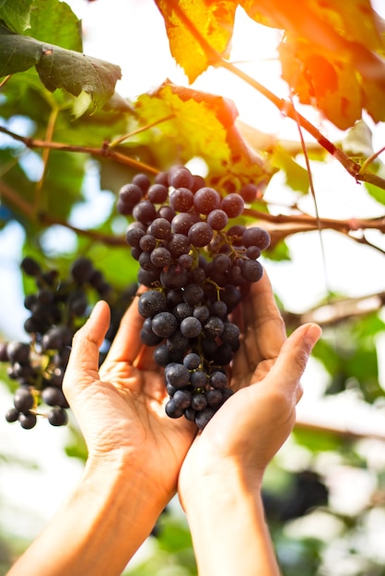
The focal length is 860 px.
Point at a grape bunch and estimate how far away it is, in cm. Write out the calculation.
Pixel: (191, 282)
Edge pixels: (183, 166), (200, 429)
Apparent size = √((200 - 183)² + (429 - 166)²) = 264 px
Physical size ≈ 17.0 cm
Depth = focal length · physical size / apparent size = 860 · 17.0 / 264 = 55.4 cm
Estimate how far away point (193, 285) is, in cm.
54.5
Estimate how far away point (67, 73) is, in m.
0.519
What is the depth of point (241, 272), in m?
0.557
